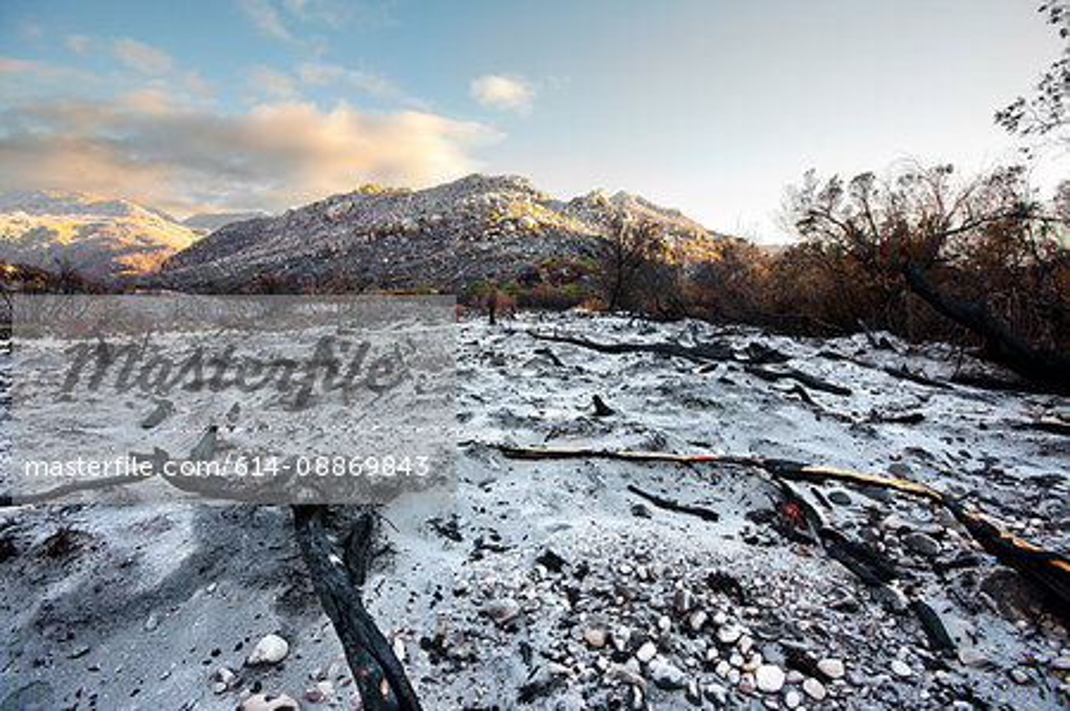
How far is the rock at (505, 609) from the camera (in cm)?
145.6
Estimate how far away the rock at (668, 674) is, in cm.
122.3
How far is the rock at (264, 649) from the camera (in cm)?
122.9
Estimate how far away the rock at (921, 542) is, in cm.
180.8
